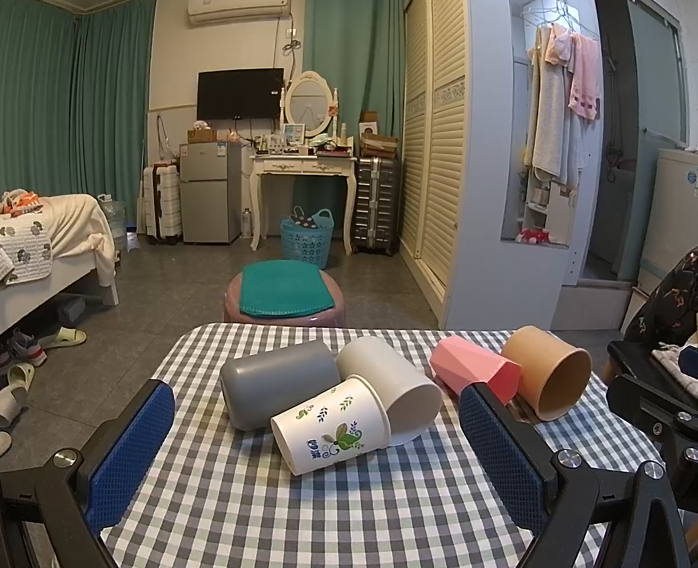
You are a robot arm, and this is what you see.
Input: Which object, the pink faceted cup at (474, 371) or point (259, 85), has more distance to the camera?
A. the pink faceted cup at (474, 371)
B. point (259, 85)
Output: B.
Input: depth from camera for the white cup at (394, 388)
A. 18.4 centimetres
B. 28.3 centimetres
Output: B.
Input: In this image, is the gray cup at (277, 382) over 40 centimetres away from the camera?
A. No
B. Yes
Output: A.
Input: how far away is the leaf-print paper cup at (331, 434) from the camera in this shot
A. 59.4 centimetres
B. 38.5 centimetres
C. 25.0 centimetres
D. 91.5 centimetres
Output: C.
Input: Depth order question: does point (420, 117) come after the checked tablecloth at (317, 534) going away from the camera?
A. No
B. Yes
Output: B.
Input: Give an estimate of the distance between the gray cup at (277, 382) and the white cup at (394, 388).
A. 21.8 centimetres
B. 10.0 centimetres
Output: B.
